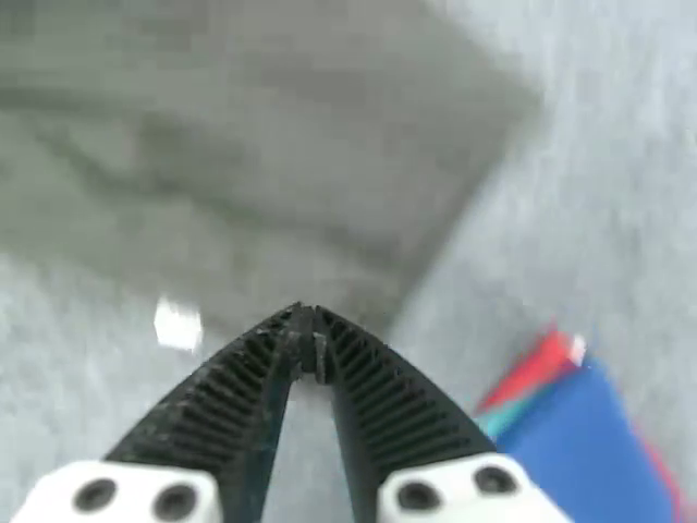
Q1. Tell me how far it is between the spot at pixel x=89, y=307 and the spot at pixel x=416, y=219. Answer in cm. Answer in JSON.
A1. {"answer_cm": 14.5}

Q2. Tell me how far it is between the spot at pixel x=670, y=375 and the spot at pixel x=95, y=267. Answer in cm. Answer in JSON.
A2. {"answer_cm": 28.6}

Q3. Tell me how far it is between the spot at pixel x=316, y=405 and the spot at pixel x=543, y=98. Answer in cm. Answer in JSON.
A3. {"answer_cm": 17.1}

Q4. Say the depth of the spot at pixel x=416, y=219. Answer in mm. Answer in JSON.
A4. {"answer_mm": 219}

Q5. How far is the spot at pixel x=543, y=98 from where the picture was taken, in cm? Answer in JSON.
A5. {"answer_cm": 21.4}

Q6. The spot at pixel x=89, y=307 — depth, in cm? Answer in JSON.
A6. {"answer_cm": 20.9}

